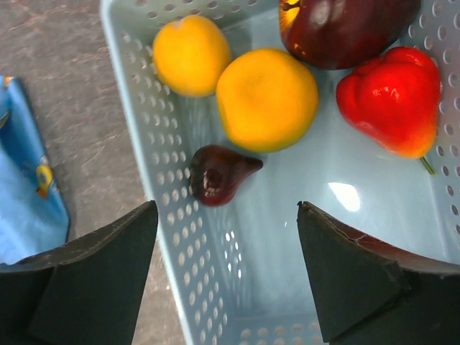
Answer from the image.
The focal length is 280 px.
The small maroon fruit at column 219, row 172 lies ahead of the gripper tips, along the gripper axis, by 55 mm.
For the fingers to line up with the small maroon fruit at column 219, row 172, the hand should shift 6 mm left.
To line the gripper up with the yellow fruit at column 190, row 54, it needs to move 26 mm left.
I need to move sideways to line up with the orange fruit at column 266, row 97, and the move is 26 mm right.
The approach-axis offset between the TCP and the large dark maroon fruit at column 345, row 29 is 94 mm.
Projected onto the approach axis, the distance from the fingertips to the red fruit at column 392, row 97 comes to 63 mm.
